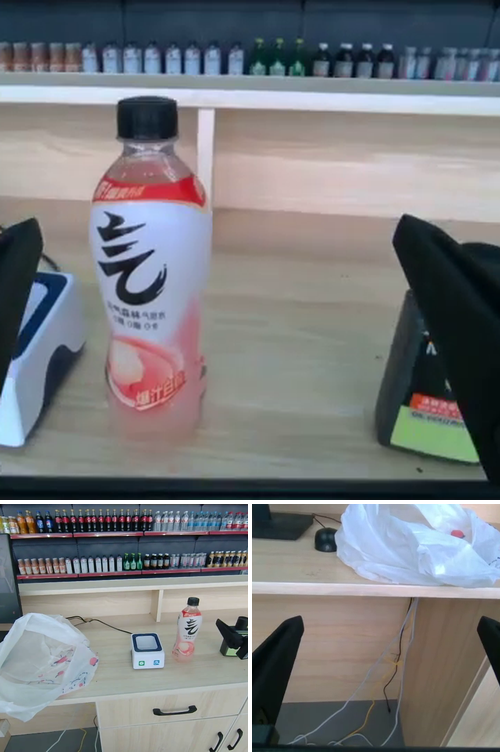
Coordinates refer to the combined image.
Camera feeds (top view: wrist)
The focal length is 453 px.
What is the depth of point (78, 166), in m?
0.645
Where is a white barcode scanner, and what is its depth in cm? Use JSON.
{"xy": [37, 353], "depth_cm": 29.6}
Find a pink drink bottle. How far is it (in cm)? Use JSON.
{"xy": [150, 278], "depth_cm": 23.0}
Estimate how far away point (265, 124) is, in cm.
57.2
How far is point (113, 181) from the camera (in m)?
0.223
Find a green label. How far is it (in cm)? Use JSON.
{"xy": [430, 433], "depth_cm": 27.3}
